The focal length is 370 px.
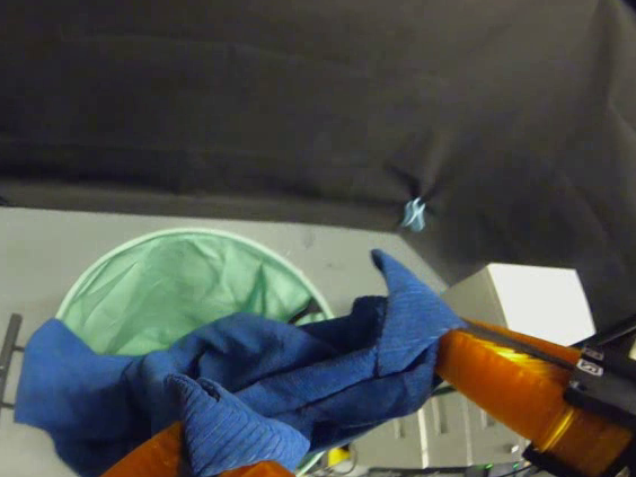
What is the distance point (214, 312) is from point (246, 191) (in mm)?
480

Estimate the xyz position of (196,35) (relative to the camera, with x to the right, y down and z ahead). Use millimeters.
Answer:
(-170, -402, 504)

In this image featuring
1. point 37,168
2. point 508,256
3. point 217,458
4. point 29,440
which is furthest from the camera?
point 508,256

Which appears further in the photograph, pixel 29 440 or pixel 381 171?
pixel 381 171

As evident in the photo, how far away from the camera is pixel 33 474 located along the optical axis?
390mm

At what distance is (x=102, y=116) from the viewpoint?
1.927 ft

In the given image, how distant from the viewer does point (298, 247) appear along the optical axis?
108.2 cm

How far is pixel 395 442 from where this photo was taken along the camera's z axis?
1.843 ft

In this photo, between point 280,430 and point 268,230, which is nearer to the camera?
point 280,430

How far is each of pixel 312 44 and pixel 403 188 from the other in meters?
0.611

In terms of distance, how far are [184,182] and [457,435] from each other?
2.725 feet

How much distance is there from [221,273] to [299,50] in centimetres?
48.1

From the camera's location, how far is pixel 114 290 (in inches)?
14.91

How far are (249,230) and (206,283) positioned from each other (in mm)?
556

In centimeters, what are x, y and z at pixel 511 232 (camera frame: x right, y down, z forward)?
(84.5, -5.0, 139.0)

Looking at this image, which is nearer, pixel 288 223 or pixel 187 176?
pixel 187 176

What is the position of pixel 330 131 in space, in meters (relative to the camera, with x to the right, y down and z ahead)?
(0.043, -0.278, 0.806)

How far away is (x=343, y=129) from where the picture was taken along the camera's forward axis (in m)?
0.808

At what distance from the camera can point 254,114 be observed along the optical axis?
705mm

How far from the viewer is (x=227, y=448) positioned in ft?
0.336

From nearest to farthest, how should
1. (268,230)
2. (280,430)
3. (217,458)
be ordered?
(217,458)
(280,430)
(268,230)

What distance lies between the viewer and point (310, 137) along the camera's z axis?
80.6cm

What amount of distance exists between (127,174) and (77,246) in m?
0.261
